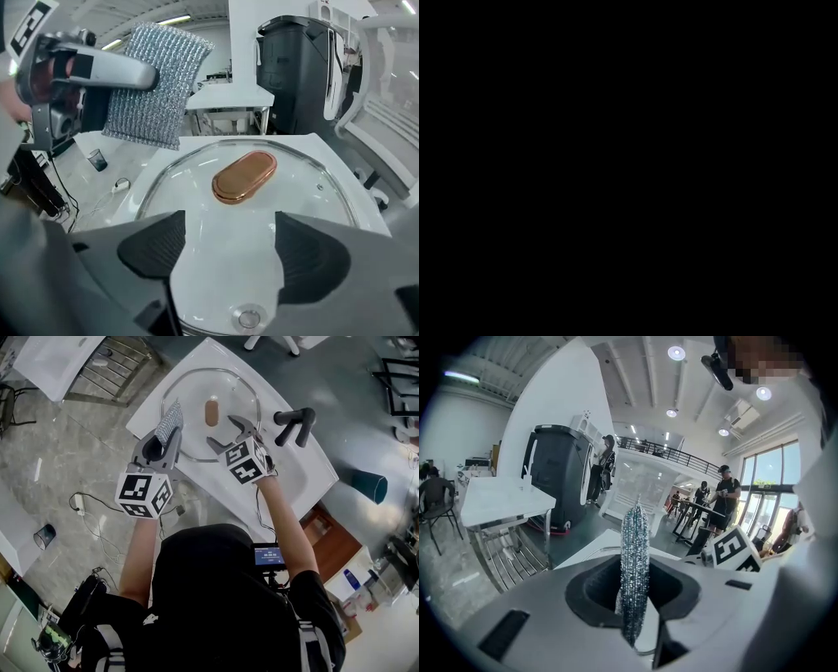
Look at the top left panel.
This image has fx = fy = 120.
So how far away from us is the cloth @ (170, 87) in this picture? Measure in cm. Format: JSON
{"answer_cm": 11.6}

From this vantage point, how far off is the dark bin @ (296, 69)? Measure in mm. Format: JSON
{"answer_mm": 542}

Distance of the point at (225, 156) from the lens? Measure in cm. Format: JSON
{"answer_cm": 24.2}

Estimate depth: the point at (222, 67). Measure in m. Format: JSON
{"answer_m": 3.319}

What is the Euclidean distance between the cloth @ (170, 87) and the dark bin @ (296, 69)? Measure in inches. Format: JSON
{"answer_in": 37.5}

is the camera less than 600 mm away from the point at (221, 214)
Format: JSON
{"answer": true}

